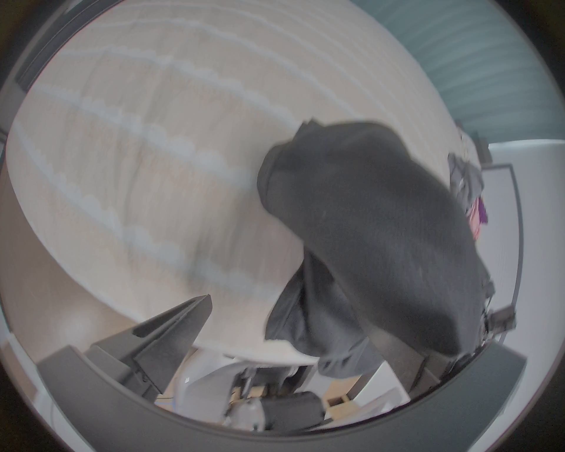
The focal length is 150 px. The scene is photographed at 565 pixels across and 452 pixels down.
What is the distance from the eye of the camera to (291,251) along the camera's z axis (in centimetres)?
13.1

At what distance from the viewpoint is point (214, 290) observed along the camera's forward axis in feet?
0.36

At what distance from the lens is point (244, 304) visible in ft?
0.39

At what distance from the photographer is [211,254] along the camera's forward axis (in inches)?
4.25

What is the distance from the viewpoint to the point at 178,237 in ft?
0.32

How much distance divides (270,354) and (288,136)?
216mm

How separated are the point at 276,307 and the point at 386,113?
31.8 cm

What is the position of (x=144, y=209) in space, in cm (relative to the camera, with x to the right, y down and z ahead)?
(-10.1, -1.2, 8.8)

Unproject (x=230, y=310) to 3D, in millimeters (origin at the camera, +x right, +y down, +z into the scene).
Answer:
(-43, 70, 114)

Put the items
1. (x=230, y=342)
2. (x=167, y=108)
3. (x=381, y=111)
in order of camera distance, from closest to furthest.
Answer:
(x=167, y=108) < (x=230, y=342) < (x=381, y=111)

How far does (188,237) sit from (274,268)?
0.07 meters

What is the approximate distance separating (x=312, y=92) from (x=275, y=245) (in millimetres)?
168

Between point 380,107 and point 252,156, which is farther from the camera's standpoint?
point 380,107

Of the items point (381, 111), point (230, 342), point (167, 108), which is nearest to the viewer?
point (167, 108)

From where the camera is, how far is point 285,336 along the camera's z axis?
0.12 metres

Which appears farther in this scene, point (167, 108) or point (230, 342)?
point (230, 342)

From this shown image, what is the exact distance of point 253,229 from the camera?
11.9 cm

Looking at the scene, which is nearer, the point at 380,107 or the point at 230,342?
the point at 230,342

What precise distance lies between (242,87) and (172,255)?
156 mm

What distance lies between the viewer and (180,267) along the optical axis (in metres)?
0.10

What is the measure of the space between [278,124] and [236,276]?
0.445ft

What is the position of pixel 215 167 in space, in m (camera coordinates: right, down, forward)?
(-0.051, -0.044, 0.106)

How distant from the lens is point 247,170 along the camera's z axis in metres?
0.12
